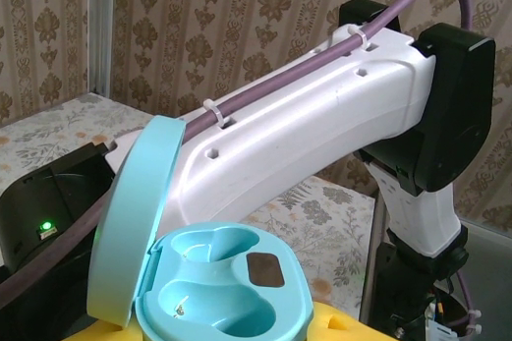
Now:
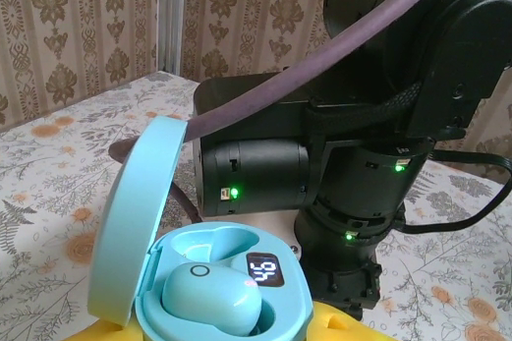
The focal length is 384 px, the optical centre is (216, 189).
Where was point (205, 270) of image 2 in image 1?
moved
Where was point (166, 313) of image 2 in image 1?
moved
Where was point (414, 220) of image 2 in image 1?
[287, 223]
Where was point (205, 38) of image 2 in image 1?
[132, 66]
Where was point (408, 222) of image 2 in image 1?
[282, 224]
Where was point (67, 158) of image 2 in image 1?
[3, 174]
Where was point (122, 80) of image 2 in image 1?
[55, 101]
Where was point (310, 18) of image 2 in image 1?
[218, 55]
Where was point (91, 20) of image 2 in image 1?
[26, 50]
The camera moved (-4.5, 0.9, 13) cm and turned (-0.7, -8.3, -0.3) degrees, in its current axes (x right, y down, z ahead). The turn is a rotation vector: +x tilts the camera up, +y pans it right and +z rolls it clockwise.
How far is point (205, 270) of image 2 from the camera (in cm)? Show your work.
In image 1: it moved, so can't triangulate
Depth by eye ≈ 8.0 cm
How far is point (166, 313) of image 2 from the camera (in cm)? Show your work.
In image 1: it moved, so can't triangulate
Depth by eye ≈ 7.6 cm
